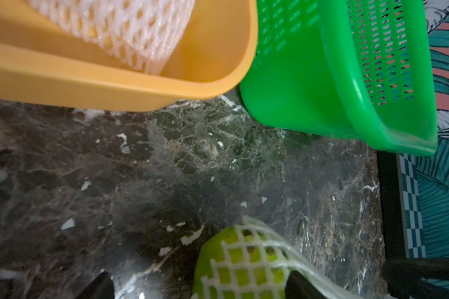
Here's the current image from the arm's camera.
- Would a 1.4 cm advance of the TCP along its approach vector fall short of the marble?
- Yes
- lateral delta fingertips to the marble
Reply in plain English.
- Centering the tool tip on the marble calls for a sideways translation of 7.6 cm to the left.
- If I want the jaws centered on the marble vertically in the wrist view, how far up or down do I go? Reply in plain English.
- To line the gripper up with the marble in its own frame, it must move 2.6 cm up.
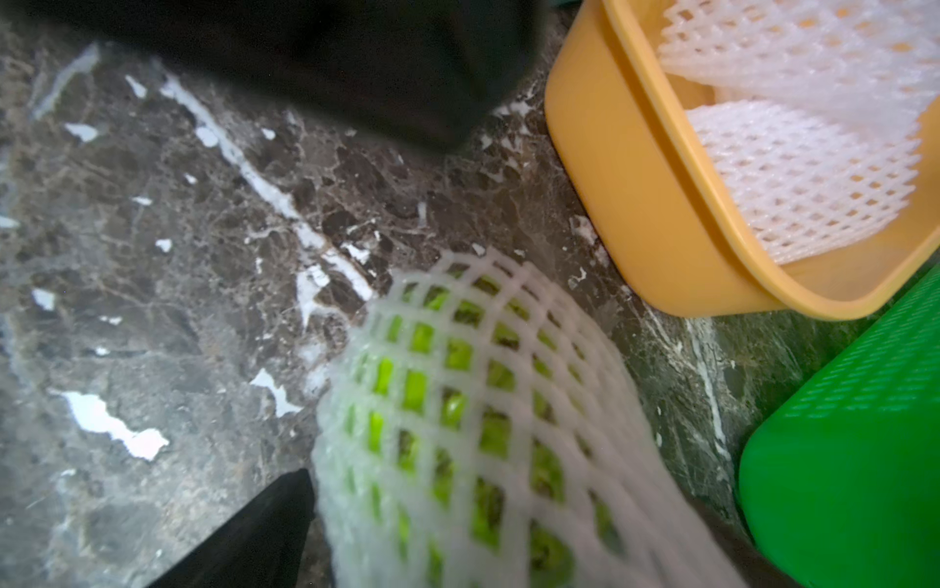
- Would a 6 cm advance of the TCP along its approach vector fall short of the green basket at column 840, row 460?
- No
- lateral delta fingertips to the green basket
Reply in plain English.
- Centering the tool tip on the green basket calls for a sideways translation of 13.9 cm to the right.
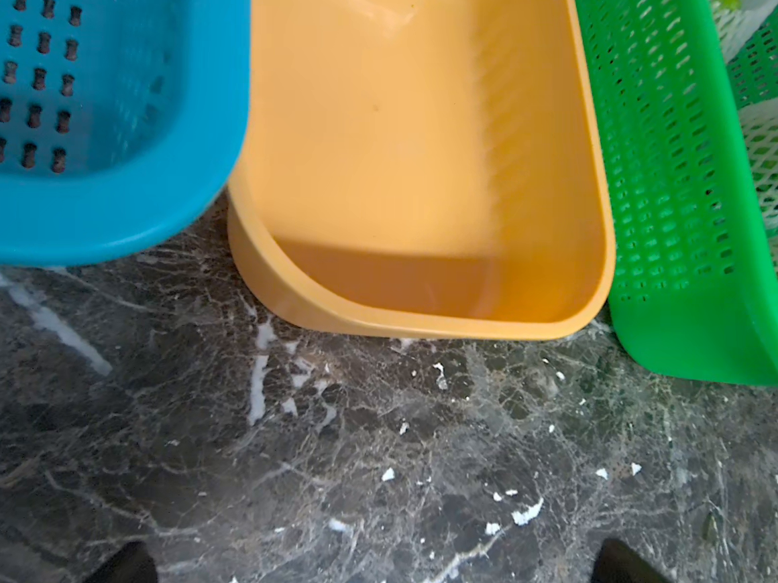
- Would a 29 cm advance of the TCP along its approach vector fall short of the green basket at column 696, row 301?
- No
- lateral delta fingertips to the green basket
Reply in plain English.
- Centering the tool tip on the green basket calls for a sideways translation of 15.7 cm to the right.
